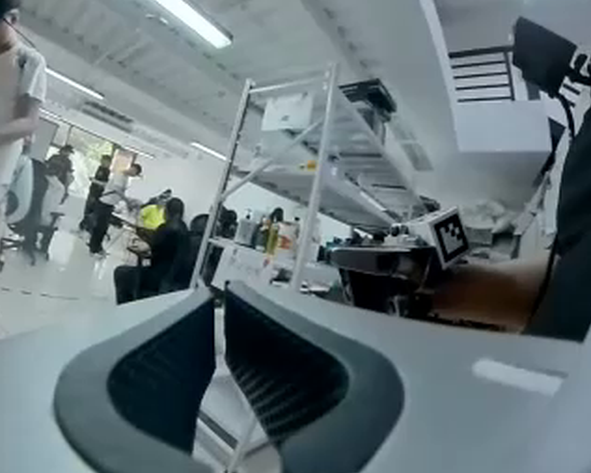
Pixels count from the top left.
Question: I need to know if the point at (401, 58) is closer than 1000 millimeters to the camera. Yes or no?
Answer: no

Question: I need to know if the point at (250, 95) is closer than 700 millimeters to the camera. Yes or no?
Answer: no

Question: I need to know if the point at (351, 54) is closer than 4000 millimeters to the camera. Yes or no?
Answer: yes

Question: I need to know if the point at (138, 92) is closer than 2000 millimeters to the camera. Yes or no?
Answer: no

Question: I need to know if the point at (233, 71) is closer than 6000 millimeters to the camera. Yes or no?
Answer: yes

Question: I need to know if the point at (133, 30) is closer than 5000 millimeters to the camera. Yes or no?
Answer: yes

